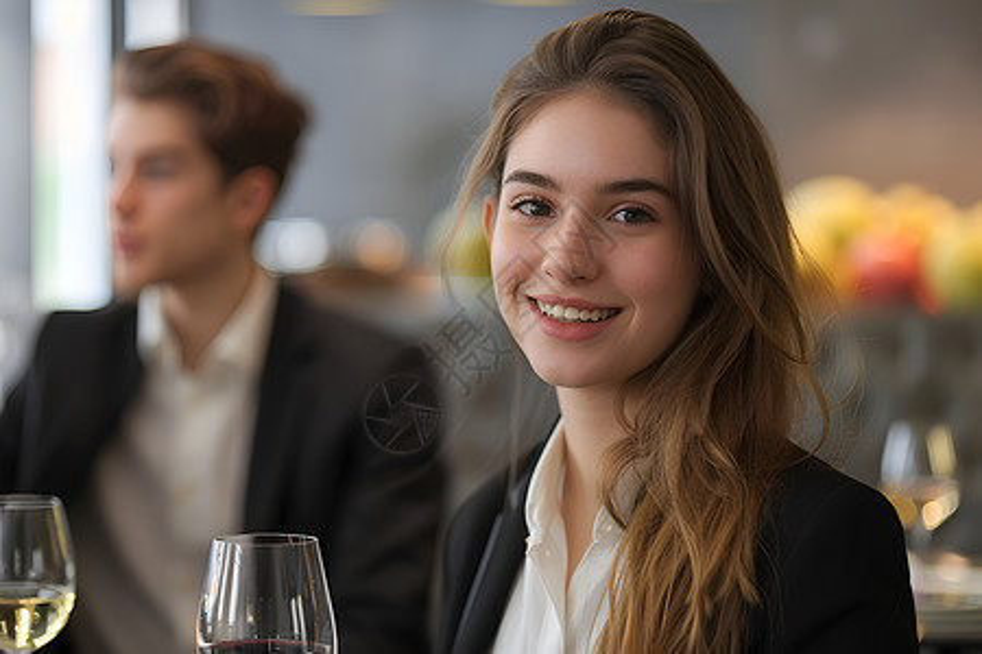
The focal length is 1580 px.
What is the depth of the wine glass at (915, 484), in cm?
205.7
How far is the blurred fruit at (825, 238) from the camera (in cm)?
303.7
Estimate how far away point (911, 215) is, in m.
3.08
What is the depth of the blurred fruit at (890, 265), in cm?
287.3
